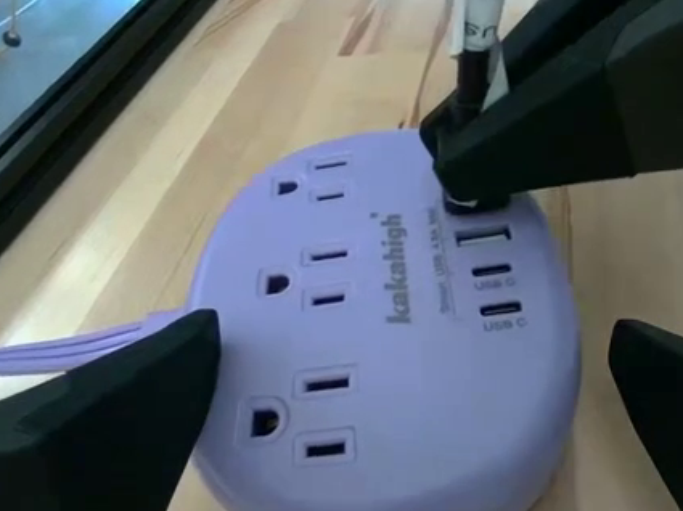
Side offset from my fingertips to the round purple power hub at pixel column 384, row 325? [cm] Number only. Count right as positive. -0.7
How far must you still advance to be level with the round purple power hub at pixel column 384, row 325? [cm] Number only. 0.6
